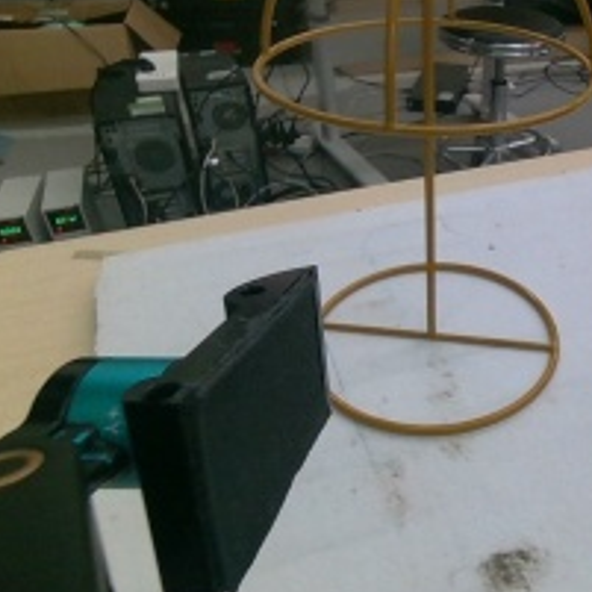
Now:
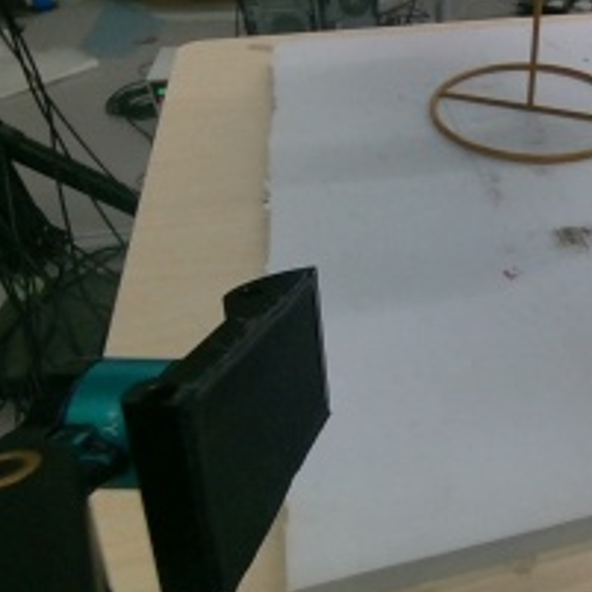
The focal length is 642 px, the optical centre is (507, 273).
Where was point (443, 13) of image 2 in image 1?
[328, 112]
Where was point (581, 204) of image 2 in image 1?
[512, 503]
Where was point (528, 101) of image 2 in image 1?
[429, 327]
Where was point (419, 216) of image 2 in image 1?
[295, 563]
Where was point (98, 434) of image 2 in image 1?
on the gripper
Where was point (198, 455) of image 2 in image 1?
on the gripper
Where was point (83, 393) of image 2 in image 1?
on the gripper
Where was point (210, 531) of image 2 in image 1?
on the gripper
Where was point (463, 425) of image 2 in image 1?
out of view
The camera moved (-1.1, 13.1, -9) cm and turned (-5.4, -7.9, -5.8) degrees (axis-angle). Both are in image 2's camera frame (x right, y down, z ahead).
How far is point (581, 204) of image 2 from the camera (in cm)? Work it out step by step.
Match in image 1: (512, 503)
Lens distortion: small
Without the rotation = (512, 503) rotated by (5.4, 7.9, 5.8) degrees = (580, 442)
Parallax in y = 442 - 204 = 238 px
Pixels from centre = 442 - 273 = 169 px
Depth = (focal length * move down - pixels from centre * move ahead) / parallax = (642 * 13.1 - 169 * (-9)) / 238 = (8410.2 - (-1521)) / 238 = 9931.2 / 238 = 41.7 cm
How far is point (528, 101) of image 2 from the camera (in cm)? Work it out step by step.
Match in image 1: (429, 327)
Lens distortion: small
Without the rotation = (429, 327) rotated by (5.4, 7.9, 5.8) degrees = (516, 263)
Parallax in y = 263 - 101 = 162 px
Pixels from centre = 263 - 273 = -10 px
Depth = (focal length * move down - pixels from centre * move ahead) / parallax = (642 * 13.1 - (-10) * (-9)) / 162 = (8410.2 - 90) / 162 = 8320.2 / 162 = 51.4 cm
